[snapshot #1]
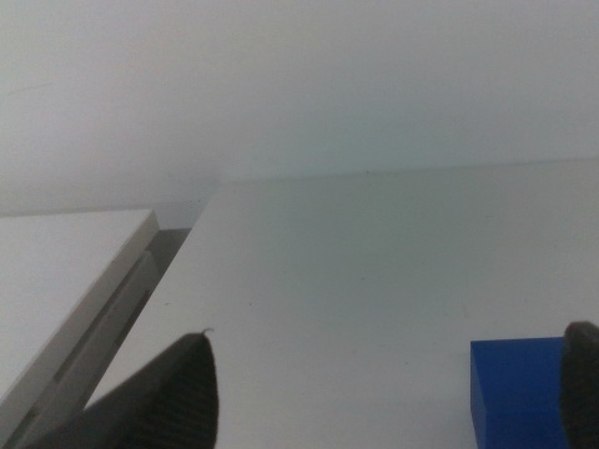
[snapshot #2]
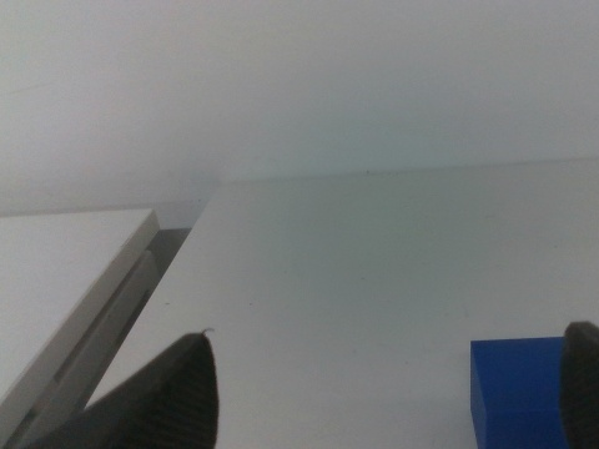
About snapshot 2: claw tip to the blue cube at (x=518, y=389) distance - 176 mm
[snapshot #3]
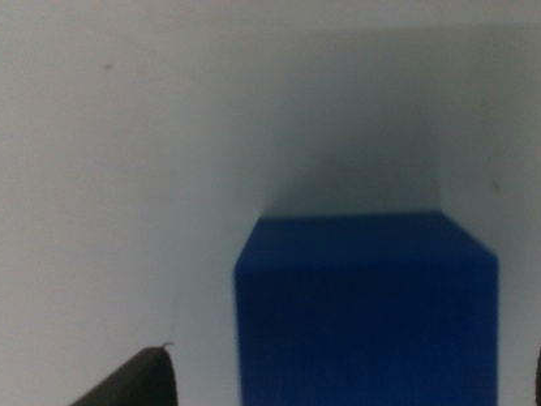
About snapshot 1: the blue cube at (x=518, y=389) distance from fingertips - 176 mm
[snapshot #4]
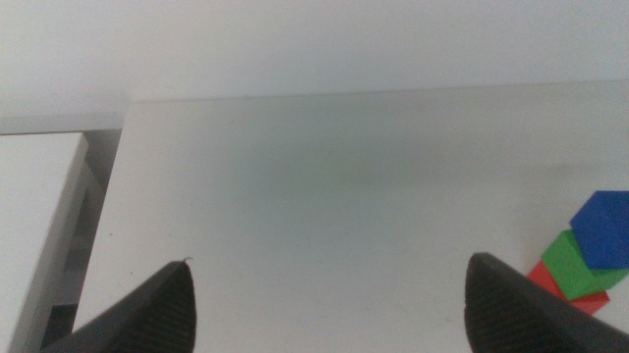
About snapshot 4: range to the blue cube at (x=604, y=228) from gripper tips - 345 mm
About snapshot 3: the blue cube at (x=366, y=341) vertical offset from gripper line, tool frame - up 11 mm
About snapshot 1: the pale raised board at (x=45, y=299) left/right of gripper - left
